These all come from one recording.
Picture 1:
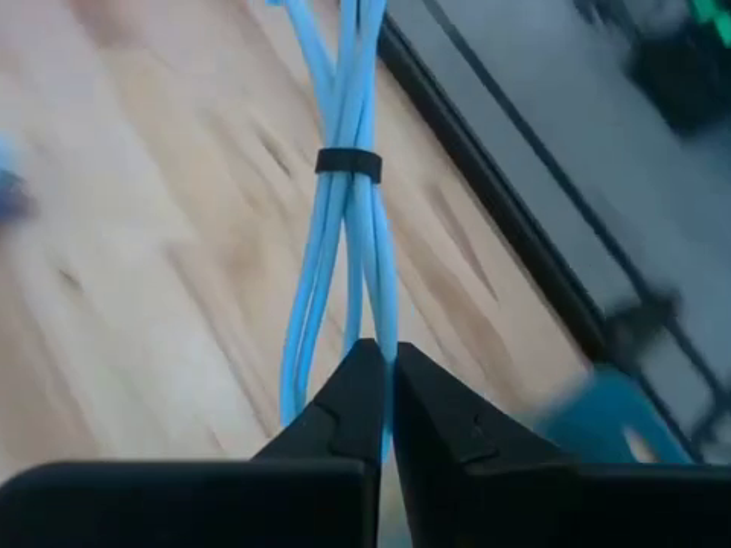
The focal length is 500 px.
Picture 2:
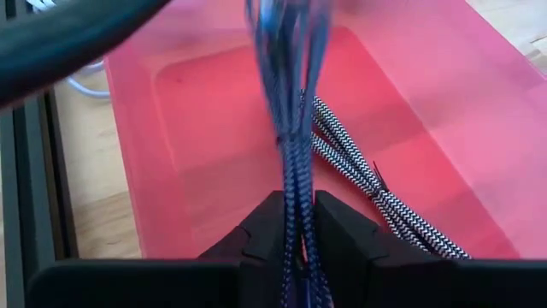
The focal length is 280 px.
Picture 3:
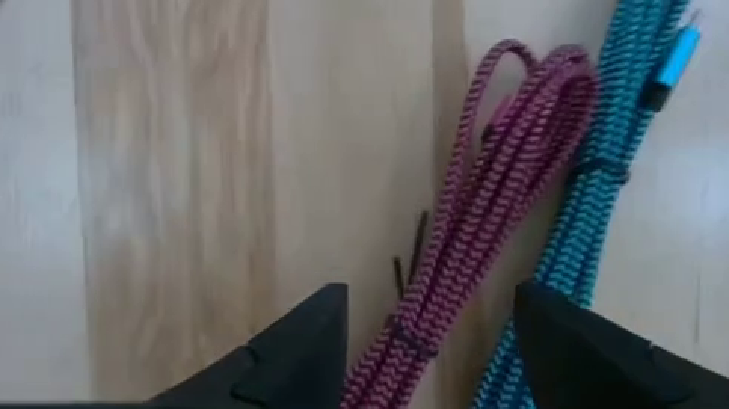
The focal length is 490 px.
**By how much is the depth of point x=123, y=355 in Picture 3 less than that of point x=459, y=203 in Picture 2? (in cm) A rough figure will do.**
5 cm

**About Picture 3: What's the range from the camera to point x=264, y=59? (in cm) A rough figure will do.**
13 cm

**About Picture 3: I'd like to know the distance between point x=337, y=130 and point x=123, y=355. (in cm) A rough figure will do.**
8 cm

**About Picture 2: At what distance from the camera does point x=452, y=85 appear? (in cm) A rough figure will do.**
22 cm

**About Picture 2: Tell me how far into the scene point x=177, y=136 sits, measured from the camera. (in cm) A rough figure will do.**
18 cm

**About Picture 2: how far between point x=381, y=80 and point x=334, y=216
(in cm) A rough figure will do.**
17 cm

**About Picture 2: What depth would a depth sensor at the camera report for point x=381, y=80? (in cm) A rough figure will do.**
22 cm

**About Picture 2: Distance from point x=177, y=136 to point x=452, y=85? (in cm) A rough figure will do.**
22 cm

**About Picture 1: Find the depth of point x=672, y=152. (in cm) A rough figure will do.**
238 cm

